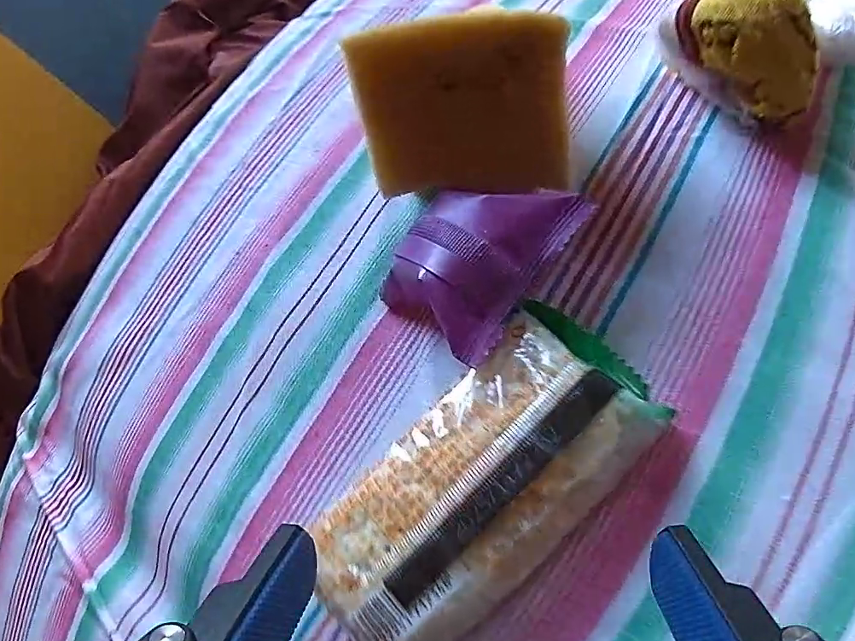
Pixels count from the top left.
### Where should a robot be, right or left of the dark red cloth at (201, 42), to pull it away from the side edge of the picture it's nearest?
Right

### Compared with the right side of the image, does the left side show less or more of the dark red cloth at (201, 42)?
More

